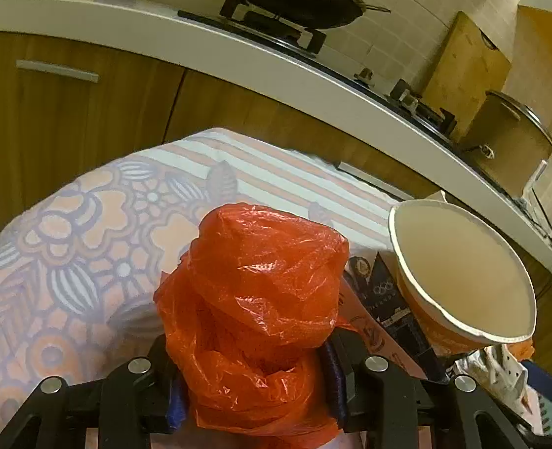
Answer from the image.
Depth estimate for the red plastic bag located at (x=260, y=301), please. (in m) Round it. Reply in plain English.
In this image, the depth of the red plastic bag located at (x=260, y=301) is roughly 0.07 m.
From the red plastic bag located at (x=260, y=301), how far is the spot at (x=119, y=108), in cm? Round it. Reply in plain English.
The real-world distance between the red plastic bag located at (x=260, y=301) and the spot at (x=119, y=108) is approximately 36 cm.
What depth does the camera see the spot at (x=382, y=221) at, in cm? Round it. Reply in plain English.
The spot at (x=382, y=221) has a depth from the camera of 35 cm.
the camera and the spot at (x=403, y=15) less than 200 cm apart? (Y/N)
Y
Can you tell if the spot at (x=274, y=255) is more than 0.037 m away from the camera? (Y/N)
Y
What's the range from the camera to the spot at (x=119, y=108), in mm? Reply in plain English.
Seen from the camera, the spot at (x=119, y=108) lies at a depth of 326 mm.
